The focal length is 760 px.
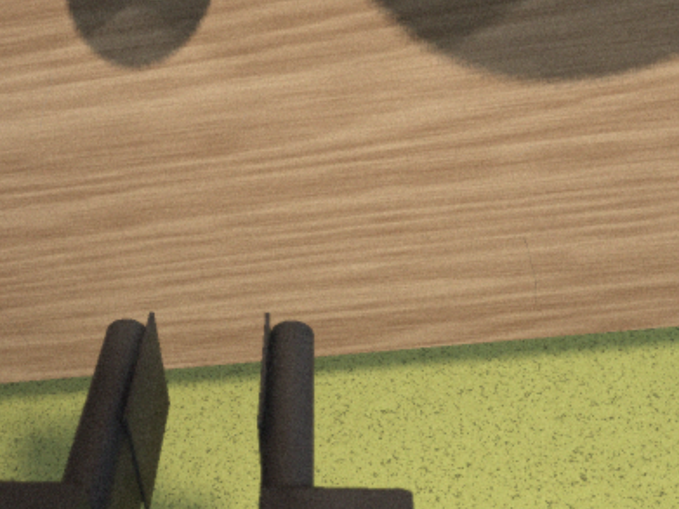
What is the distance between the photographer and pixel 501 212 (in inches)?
14.75

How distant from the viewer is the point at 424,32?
1.013ft

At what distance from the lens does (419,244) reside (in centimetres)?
38.6

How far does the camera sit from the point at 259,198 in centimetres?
36.3

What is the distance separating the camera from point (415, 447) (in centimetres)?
67.6

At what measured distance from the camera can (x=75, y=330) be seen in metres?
0.421

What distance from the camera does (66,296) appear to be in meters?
0.403

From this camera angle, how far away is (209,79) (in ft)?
1.044
